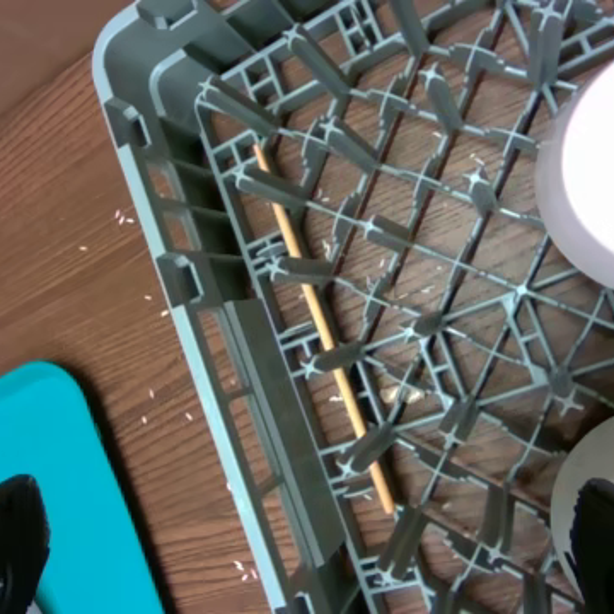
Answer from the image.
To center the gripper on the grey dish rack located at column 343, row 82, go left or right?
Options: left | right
right
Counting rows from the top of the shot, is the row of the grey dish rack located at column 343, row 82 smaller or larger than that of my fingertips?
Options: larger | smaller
smaller
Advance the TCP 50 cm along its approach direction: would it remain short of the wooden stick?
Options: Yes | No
No
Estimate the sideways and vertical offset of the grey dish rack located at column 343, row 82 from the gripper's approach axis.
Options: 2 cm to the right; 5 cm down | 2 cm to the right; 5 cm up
2 cm to the right; 5 cm up
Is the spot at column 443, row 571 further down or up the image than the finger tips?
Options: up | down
down
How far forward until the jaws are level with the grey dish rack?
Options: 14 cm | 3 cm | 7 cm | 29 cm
29 cm
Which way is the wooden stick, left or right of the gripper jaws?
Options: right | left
left
